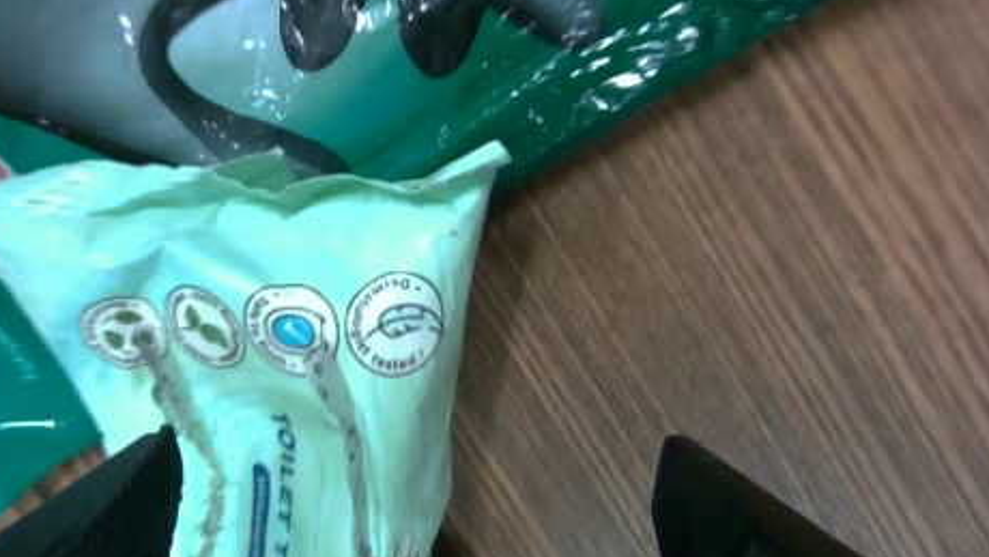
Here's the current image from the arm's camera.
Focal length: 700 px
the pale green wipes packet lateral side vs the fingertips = left
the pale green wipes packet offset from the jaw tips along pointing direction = 0.02m
